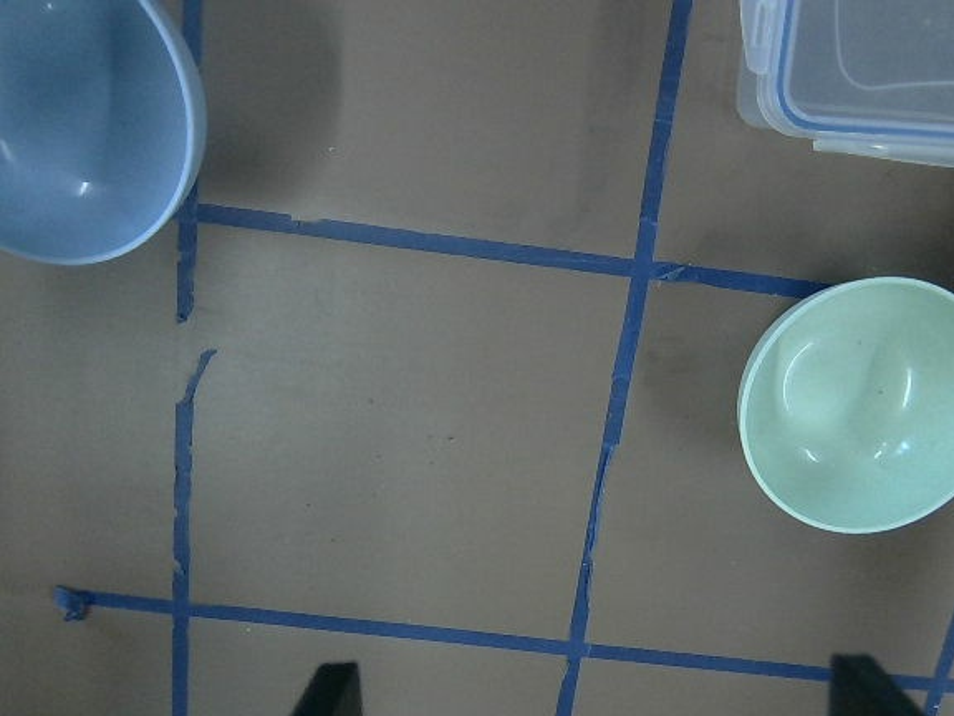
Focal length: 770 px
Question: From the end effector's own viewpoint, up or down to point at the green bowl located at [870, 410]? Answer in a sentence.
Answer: For the jaws to point directly at the green bowl located at [870, 410], the camera frame direction is up.

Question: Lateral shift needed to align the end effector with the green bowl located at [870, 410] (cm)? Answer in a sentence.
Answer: The TCP must translate sideways to align with the green bowl located at [870, 410], by 18.0 cm right.

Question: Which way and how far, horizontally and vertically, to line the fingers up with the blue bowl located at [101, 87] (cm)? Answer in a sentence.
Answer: The lateral and vertical move bringing the gripper in line with the blue bowl located at [101, 87] is 23.2 cm left and 18.9 cm up.

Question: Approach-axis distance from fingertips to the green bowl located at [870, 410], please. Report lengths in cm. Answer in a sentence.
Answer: The fingertips would draw level with the green bowl located at [870, 410] after a forward move of 28.6 cm.

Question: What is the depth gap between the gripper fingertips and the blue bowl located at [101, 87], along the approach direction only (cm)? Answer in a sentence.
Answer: Moving straight along its axis, the tool tip reaches the level of the blue bowl located at [101, 87] after 25.1 cm.

